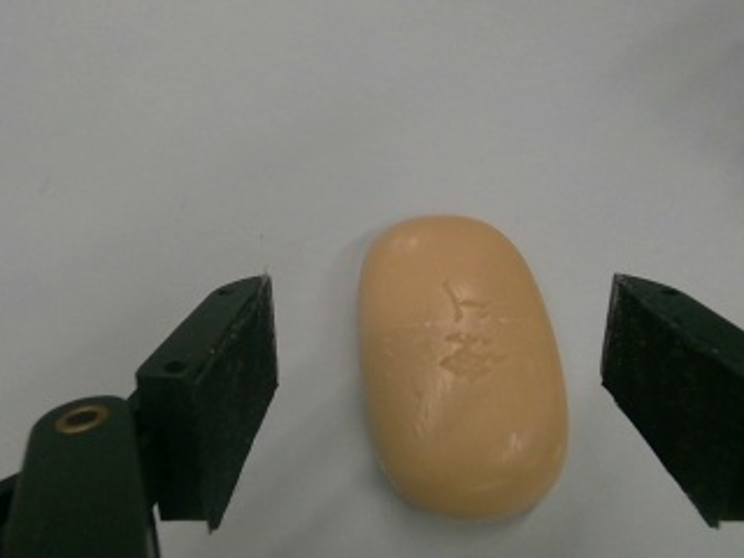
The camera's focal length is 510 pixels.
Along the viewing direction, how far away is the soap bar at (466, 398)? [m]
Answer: 0.129m
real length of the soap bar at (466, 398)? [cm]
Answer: 8.6cm
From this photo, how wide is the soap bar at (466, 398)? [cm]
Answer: 5.4cm
